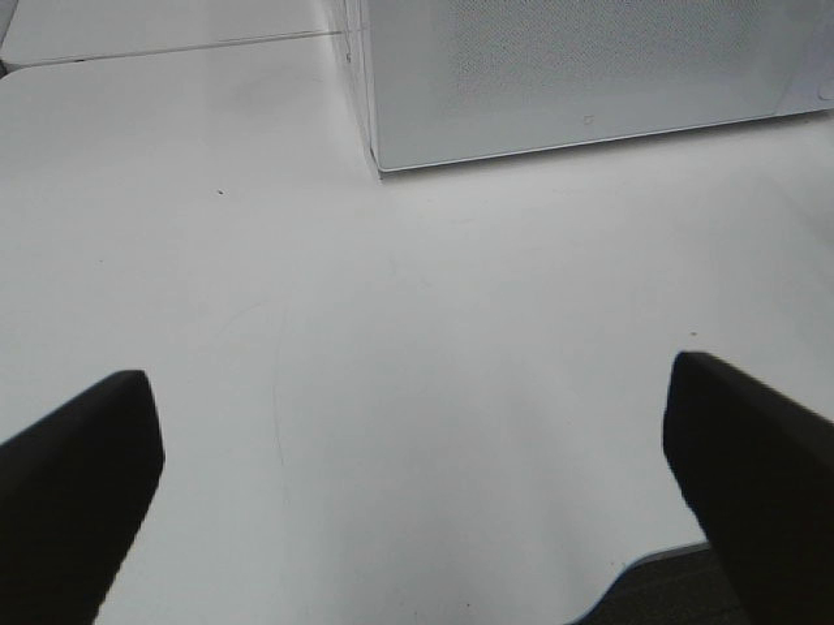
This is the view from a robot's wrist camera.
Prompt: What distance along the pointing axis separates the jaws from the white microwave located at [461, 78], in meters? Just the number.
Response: 0.412

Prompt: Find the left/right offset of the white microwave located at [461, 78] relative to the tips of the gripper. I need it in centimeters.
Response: 4.2 right

